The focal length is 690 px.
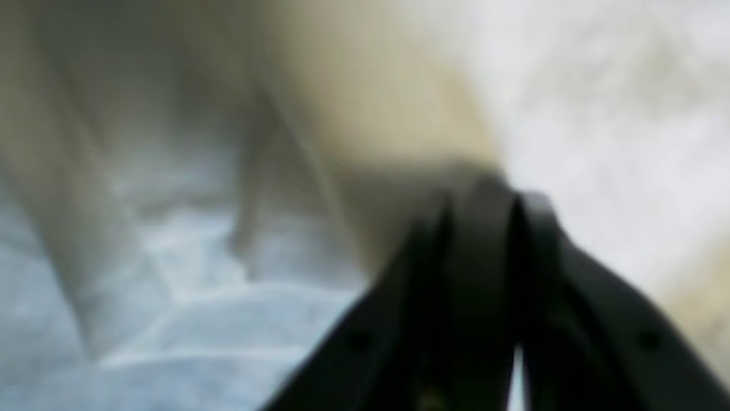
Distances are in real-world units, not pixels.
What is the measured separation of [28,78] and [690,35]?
115mm

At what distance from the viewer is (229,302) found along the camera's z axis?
0.136 m

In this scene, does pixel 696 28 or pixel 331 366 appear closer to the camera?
pixel 331 366

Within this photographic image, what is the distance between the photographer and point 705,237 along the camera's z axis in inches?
5.14

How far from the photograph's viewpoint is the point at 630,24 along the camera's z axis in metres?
0.121

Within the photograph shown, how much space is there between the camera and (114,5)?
128 millimetres

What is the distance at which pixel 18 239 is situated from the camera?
5.47 inches

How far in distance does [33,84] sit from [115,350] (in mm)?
50

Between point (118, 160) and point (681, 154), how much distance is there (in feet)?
0.340

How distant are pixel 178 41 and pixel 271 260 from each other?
41mm

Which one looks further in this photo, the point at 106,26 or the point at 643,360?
the point at 106,26

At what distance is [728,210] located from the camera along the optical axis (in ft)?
0.422

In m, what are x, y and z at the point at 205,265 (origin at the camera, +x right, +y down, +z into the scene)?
(-0.029, 0.012, 0.137)

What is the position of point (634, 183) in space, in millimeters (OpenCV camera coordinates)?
(52, -5, 128)

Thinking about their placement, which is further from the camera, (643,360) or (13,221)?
(13,221)

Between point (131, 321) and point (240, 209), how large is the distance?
0.031 metres

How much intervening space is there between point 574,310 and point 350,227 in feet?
0.181

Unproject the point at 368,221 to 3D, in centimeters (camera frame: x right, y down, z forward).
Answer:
(0.1, 0.3, 13.1)

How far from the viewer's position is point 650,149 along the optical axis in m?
0.126

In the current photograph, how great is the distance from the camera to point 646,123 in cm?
12.4

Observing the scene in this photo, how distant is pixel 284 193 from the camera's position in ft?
0.444
